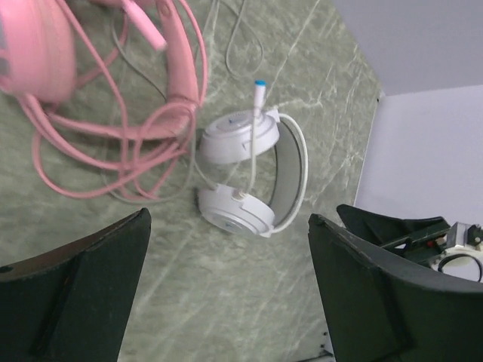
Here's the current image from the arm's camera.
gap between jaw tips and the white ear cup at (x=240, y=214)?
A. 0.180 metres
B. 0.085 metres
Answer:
A
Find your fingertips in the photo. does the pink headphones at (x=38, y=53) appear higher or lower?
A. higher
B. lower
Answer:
A
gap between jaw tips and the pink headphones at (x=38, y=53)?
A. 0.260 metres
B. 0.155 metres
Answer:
B
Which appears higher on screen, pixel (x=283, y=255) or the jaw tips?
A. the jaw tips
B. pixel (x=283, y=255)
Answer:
A
